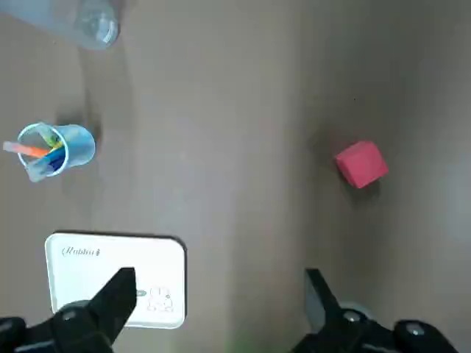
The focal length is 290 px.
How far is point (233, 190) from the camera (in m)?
0.583
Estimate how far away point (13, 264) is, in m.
0.636
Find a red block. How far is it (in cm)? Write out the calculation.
Location: (362, 165)
Edges: (351, 145), (372, 182)
Size in the image = √((372 − 351)² + (182 − 145)²) = 43 px
Real size ≈ 7.9 cm
Distance = focal length × real size ÷ size in the image = 290 × 7.9 ÷ 43 = 53.3 cm
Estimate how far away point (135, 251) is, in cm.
61.7
